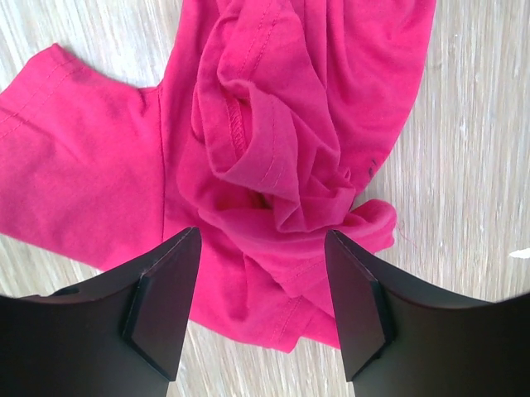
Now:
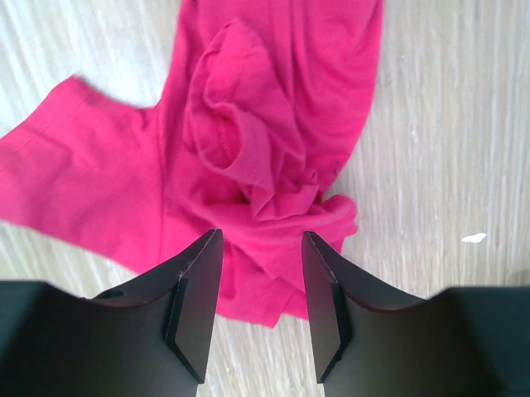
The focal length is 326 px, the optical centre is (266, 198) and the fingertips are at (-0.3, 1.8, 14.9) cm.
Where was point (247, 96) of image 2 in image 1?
[270, 74]
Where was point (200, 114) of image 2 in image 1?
[212, 95]
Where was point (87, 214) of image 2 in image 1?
[72, 216]
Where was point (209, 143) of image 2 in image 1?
[222, 131]
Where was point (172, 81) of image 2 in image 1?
[179, 54]
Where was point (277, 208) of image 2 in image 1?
[307, 215]
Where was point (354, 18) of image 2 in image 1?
out of view
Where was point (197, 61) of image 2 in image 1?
[210, 29]
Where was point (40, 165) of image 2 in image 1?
[14, 153]
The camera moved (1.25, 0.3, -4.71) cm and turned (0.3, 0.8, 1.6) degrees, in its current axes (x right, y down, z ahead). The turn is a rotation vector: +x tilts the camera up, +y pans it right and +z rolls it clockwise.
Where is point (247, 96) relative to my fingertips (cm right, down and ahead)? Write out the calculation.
In image 1: (270, 74)
Lens distortion: small
Corrected for the turn = (270, 74) rotated by (-0.3, -0.8, -1.6) degrees = (262, 76)
Disparity in y = 76 - 96 = -20 px
Pixels from centre = 76 - 198 = -122 px
Depth = (focal length * move down - pixels from centre * move ahead) / disparity = (326 * 0.3 - (-122) * (-4.71)) / (-20) = (97.8 - 574.62) / (-20) = -476.82 / (-20) = 23.8 cm
Right of the camera = (x - centre x) * depth / focal length = (247 - 266) * 23.8 / 326 = -1.4 cm
Down from the camera = (y - centre y) * depth / focal length = (96 - 198) * 23.8 / 326 = -7.4 cm
From the fingertips = (right, down, depth) - fingertips = (-1.4, -7.4, 23.8) - (-0.3, 1.8, 14.9) = (-1.1, -9.2, 8.9) cm
Would the fingertips close on that exact spot? no
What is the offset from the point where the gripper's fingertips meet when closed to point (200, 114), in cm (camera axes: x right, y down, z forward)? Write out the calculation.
In image 1: (212, 95)
Lens distortion: small
Corrected for the turn = (212, 95) rotated by (-0.3, -0.8, -1.6) degrees = (205, 98)
Disparity in y = 98 - 114 = -16 px
Pixels from centre = 98 - 198 = -100 px
Depth = (focal length * move down - pixels from centre * move ahead) / disparity = (326 * 0.3 - (-100) * (-4.71)) / (-16) = (97.8 - 471) / (-16) = -373.2 / (-16) = 23.3 cm
Right of the camera = (x - centre x) * depth / focal length = (200 - 266) * 23.3 / 326 = -4.7 cm
Down from the camera = (y - centre y) * depth / focal length = (114 - 198) * 23.3 / 326 = -6.0 cm
From the fingertips = (right, down, depth) - fingertips = (-4.7, -6.0, 23.3) - (-0.3, 1.8, 14.9) = (-4.4, -7.8, 8.4) cm
Would the fingertips close on that exact spot? no
